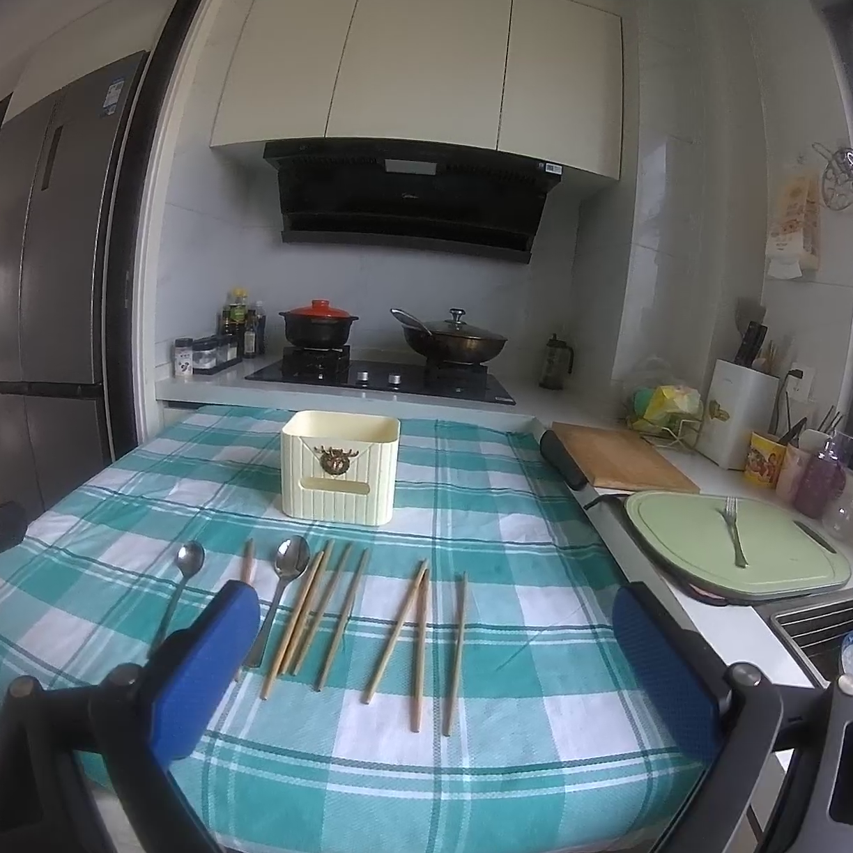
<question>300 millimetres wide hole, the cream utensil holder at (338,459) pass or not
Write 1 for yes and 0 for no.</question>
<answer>1</answer>
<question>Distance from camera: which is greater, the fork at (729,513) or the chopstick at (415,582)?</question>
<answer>The fork.</answer>
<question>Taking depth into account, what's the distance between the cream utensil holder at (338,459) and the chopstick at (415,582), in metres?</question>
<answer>0.190 metres or so.</answer>
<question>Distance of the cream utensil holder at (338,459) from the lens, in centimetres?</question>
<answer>Its depth is about 55.4 centimetres.</answer>
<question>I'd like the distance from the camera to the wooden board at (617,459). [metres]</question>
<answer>Roughly 0.742 metres.</answer>
